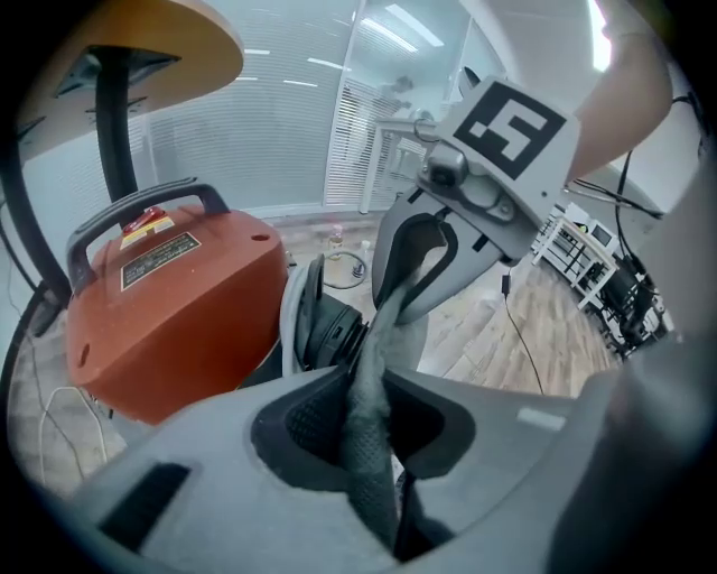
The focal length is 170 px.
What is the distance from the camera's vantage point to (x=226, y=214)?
0.407 ft

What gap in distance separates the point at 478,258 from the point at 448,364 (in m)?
0.584

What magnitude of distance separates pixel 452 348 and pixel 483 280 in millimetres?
717

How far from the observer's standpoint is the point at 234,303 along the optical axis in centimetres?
7.5

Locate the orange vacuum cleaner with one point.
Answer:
(169, 304)

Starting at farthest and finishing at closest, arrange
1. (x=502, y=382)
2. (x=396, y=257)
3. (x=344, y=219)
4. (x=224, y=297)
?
(x=344, y=219)
(x=502, y=382)
(x=396, y=257)
(x=224, y=297)

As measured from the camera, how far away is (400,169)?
130.4 centimetres

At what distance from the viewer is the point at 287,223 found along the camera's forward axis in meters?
1.044

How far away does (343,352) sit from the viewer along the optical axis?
4.45 inches

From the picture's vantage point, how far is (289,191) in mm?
1032

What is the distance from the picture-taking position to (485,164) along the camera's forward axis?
7.7 cm

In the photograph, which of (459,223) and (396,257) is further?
(396,257)

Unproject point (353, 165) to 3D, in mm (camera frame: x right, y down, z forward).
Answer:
(-38, -885, 1121)

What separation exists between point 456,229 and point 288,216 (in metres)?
1.232

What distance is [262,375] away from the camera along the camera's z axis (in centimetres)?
9.8

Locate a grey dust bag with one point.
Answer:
(370, 416)

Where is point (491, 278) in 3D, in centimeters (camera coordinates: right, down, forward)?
(99.4, -3.5, 108.0)

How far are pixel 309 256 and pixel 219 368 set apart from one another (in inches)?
31.54

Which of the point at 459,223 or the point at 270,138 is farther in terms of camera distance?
the point at 270,138
